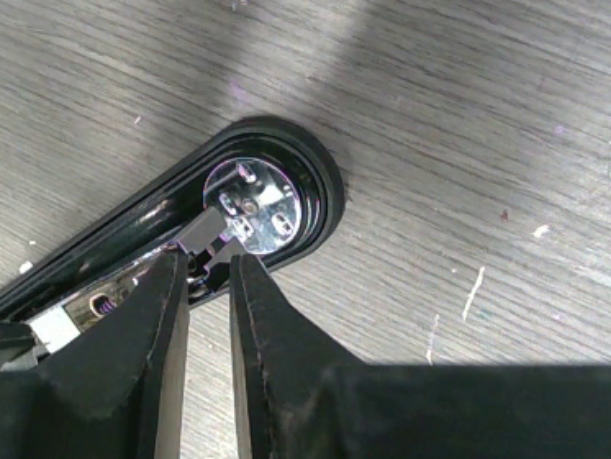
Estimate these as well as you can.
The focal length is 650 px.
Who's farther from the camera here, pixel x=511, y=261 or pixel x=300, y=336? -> pixel x=511, y=261
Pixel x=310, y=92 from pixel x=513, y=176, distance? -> 5.4 cm
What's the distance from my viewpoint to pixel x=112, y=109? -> 18.7 cm
